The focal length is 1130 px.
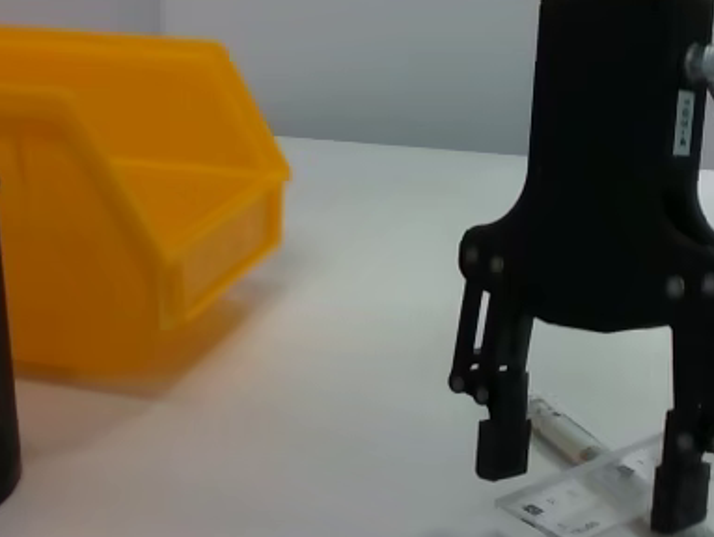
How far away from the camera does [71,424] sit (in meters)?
0.431

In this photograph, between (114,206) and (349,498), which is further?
(114,206)

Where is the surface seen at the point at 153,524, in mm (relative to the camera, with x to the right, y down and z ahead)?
(-65, 82, 365)

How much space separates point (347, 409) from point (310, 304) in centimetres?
11.3

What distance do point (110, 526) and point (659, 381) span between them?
234mm

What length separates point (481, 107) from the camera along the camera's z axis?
3.022 ft

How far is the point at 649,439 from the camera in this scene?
16.45 inches

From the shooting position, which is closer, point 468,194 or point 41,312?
point 41,312

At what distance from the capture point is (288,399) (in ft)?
1.481

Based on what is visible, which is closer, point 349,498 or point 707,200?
point 349,498

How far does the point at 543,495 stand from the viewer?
35.3 centimetres

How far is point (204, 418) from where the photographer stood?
435 mm

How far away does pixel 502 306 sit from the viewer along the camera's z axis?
0.312m

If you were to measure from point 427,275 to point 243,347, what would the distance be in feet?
0.428

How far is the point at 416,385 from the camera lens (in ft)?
1.528

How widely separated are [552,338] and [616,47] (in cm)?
26.0

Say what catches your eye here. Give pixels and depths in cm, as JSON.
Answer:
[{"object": "ruler", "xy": [632, 480], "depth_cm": 37.0}]

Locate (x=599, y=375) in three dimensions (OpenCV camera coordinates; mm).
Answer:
(102, 45, 476)
